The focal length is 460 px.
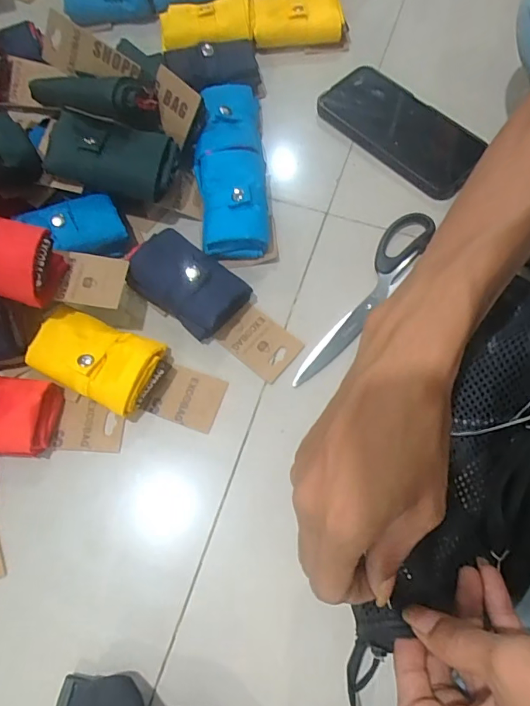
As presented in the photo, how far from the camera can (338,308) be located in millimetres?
395

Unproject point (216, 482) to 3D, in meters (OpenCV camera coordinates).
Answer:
(-0.037, 0.097, 0.345)

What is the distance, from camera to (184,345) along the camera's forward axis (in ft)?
1.268

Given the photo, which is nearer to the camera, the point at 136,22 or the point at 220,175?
the point at 220,175

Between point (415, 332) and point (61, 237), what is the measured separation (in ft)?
1.010

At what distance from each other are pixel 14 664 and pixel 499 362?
373 mm

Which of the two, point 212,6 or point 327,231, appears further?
point 212,6

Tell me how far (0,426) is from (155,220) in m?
0.225

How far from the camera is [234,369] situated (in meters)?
0.378

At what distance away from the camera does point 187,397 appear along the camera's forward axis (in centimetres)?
36.9

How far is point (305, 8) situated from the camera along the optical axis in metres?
0.494

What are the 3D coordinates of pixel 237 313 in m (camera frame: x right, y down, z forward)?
(-0.023, -0.034, 0.394)

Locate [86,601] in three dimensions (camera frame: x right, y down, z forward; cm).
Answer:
(-12.4, 17.3, 32.0)

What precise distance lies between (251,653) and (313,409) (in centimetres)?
17.0

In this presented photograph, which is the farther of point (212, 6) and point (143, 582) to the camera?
point (212, 6)

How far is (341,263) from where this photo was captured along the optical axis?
41.6cm

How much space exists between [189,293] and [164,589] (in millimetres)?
218

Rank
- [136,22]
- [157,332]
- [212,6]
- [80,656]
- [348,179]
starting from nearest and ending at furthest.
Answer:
[80,656], [157,332], [348,179], [212,6], [136,22]

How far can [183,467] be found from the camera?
1.151ft

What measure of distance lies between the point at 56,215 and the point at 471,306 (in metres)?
0.333

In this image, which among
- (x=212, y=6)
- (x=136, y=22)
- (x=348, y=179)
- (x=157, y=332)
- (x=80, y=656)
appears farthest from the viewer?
(x=136, y=22)

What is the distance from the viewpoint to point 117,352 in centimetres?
35.7

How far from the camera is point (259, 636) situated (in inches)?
11.89
